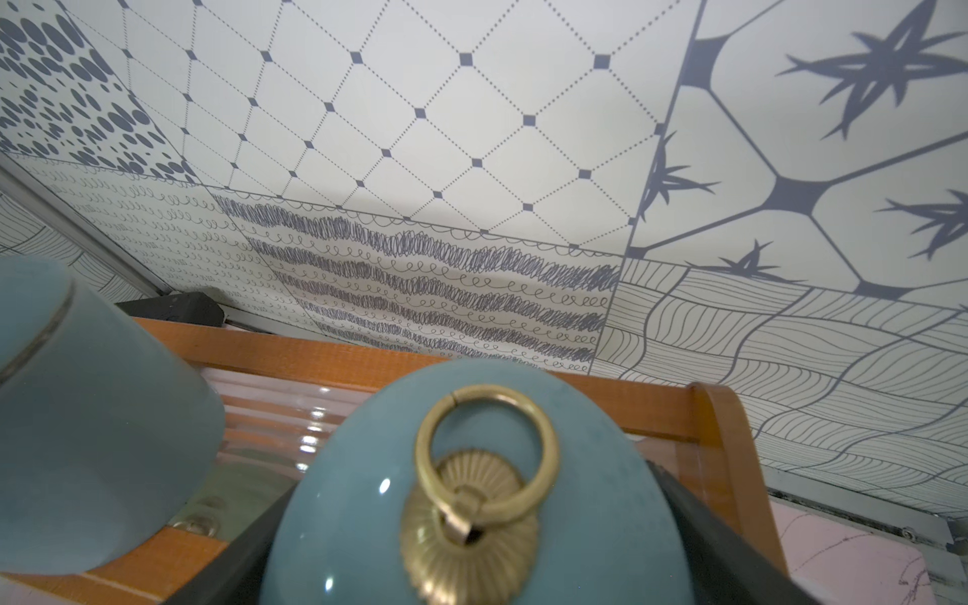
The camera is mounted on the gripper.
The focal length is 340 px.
Determine if the end effector, advanced 0.34 inches along its pointing direction, would still be short of the blue canister seen at column 112, row 419. Return a boolean.
=> true
If the gripper were to line up with the blue canister seen at column 112, row 419, would it shift left or right?
=> left
